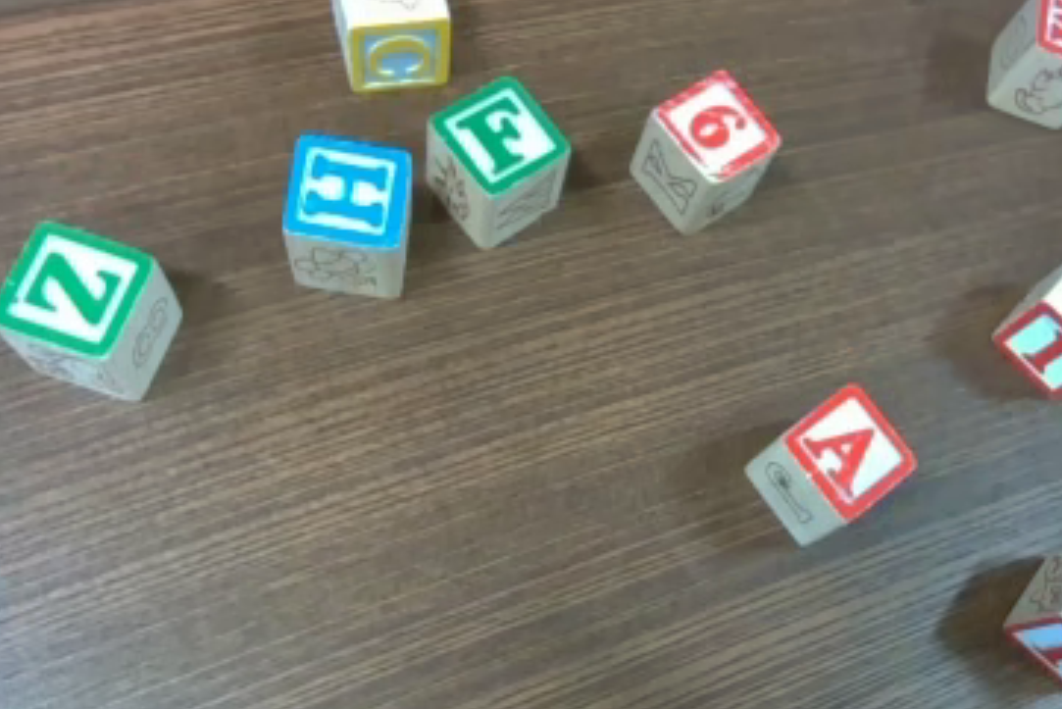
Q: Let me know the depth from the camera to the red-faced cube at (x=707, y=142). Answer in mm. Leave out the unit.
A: 272
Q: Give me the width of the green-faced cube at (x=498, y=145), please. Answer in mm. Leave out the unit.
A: 39
